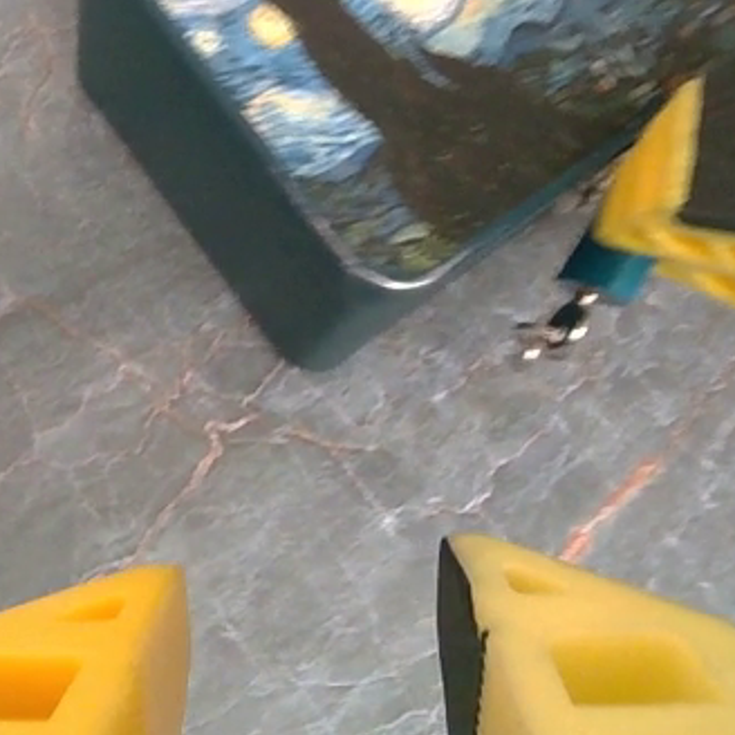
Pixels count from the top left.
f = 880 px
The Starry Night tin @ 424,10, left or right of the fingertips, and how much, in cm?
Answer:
Just about 2.7 centimeters right.
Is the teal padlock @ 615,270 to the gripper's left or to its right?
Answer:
Looks like right.
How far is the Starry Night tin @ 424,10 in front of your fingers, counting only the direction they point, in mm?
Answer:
About 150 millimeters along the axis.
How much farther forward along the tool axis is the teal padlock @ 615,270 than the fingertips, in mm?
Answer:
Still 114 millimeters.
